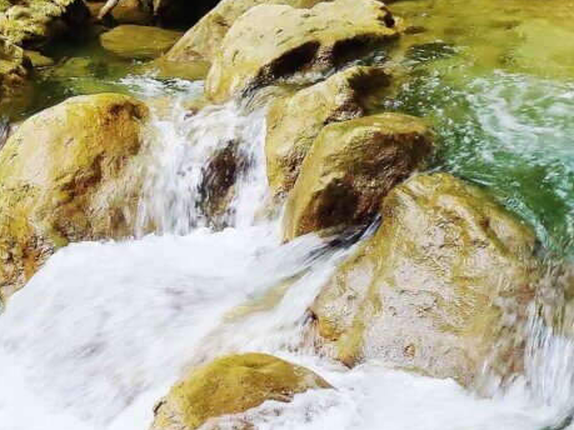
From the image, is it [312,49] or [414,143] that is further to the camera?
[312,49]

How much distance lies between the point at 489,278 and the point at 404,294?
0.41 metres

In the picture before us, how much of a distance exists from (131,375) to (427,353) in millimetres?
1545

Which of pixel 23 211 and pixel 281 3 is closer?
pixel 23 211

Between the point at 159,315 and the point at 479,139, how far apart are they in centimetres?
234

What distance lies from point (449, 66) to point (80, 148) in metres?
3.05

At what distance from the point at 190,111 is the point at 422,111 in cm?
181

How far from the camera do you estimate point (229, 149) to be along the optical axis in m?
6.02

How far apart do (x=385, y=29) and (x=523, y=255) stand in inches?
156

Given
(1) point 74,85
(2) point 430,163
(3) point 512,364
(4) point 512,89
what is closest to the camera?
(3) point 512,364

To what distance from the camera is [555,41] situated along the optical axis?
23.9 ft

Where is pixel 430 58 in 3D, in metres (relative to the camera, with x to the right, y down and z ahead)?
(1.20, -1.32, 7.14)

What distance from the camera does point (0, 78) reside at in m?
6.94

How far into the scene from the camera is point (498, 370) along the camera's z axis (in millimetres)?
3818

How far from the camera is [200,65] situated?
8506 mm

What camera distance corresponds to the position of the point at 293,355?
167 inches

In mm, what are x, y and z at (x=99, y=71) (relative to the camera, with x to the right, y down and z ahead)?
(-1925, -1469, 8597)

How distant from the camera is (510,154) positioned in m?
5.26

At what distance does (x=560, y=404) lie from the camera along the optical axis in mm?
3644

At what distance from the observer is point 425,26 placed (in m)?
8.10

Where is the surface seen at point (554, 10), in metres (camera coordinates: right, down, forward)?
(2.53, -1.94, 8.12)

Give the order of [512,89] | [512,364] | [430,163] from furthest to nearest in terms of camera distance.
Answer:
[512,89] > [430,163] > [512,364]

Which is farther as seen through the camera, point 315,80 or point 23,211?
point 315,80
